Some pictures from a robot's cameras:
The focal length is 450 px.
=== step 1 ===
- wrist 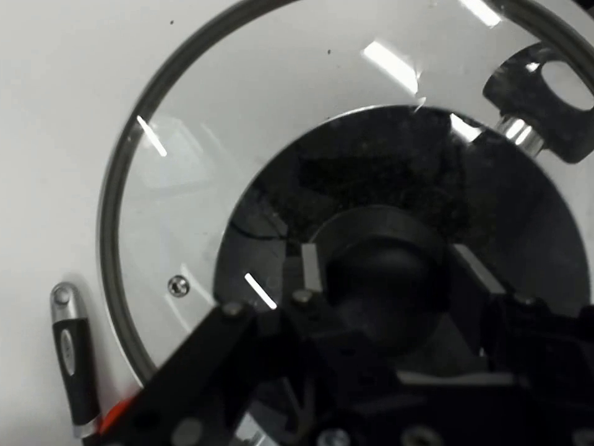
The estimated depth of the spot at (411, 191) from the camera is 20 cm.
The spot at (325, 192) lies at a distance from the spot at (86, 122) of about 29 cm.
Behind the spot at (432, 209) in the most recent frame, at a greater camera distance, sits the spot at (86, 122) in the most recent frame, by 20 cm.
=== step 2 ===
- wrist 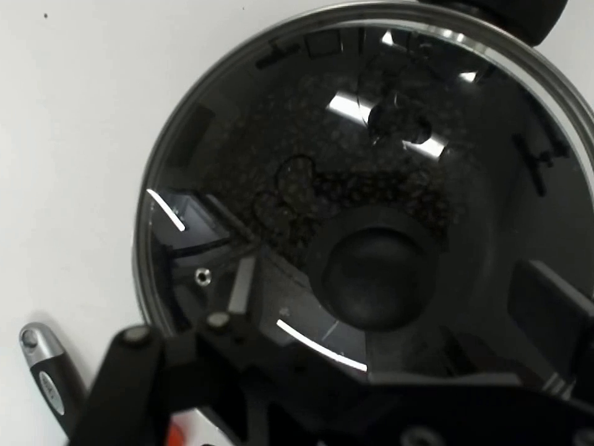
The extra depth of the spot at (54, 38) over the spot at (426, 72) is 6 cm.
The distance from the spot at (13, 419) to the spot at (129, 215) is 21 cm.
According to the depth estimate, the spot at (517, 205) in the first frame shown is 20 cm from the camera.
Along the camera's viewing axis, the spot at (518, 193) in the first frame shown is 20 cm out.
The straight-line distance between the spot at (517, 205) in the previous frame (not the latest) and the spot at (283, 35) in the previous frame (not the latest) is 28 cm.
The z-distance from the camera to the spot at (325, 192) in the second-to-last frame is 20 cm.
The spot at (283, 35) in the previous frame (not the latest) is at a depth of 40 cm.
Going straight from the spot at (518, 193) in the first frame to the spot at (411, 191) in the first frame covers 5 cm.
